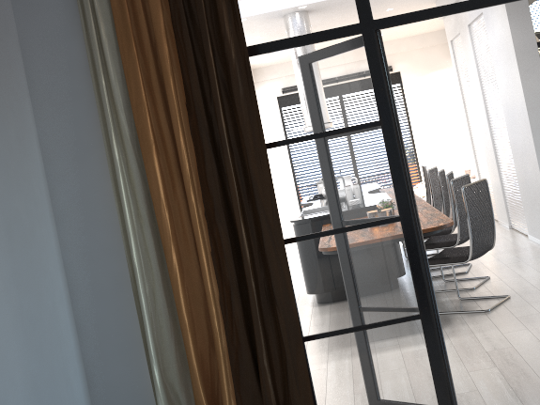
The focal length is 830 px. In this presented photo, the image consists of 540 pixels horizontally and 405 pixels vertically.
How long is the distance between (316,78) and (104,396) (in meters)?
1.95

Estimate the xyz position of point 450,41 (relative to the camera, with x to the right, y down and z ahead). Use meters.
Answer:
(2.71, -2.41, 12.28)

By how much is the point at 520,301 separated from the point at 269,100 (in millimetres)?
3384

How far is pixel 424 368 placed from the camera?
4420mm

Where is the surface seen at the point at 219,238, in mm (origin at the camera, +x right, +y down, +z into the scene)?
(-247, 173, 4130)

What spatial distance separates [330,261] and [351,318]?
0.32m

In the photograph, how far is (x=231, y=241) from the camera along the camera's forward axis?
4.13 m

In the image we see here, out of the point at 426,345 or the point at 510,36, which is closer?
the point at 426,345

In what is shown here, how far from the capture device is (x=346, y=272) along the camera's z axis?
4419 millimetres

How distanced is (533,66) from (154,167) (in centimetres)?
543

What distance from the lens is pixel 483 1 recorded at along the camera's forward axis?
4.24 m

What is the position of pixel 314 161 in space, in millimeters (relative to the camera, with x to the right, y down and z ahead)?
(233, -219, 4386)

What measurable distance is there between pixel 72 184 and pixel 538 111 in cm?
557

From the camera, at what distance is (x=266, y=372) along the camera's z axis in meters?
4.08

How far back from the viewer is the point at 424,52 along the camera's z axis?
16.6 m

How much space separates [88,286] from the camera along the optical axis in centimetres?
431

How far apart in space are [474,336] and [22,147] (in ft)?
11.5

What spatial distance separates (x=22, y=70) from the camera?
13.8 ft

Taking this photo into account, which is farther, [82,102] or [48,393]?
[82,102]

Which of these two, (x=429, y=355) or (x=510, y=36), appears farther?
(x=510, y=36)

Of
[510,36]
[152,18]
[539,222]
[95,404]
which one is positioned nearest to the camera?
[152,18]

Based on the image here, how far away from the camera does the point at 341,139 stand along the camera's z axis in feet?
14.3

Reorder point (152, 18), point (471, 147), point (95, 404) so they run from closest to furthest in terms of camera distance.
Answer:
point (152, 18)
point (95, 404)
point (471, 147)
